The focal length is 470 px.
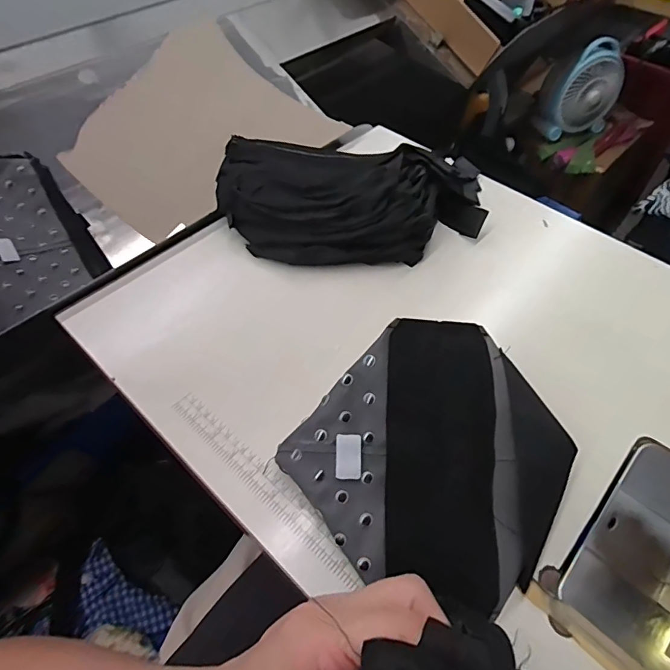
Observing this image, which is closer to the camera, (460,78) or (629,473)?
(629,473)

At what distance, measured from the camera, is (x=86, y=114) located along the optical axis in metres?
0.715

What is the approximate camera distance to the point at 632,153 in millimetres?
1771

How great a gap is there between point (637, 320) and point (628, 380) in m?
0.087

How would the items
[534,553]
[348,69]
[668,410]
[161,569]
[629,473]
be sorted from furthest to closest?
[348,69] > [161,569] > [668,410] > [629,473] > [534,553]

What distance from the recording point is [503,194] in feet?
2.073

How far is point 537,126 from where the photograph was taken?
1.516m

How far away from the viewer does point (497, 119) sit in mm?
1342

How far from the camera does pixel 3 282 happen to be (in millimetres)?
538

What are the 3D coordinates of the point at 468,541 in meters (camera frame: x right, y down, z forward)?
(0.097, 0.150, 0.341)

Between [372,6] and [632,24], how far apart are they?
5.546 feet

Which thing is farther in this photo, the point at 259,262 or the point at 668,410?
the point at 259,262

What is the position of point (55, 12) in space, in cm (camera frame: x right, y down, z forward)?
(-61.2, -70.6, 102.6)

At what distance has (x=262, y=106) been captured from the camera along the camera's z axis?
0.830 meters

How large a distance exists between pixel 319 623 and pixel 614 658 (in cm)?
25.5

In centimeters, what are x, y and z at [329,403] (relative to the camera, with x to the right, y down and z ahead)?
(-0.4, 5.5, 37.5)

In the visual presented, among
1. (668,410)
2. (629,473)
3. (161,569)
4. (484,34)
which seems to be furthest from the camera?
(484,34)

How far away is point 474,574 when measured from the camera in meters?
0.336

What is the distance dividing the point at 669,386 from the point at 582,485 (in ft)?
0.545

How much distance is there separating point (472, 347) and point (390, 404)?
8.2 cm

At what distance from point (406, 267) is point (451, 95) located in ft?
4.153

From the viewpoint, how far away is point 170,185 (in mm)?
753

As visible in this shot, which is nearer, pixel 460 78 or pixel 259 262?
pixel 259 262
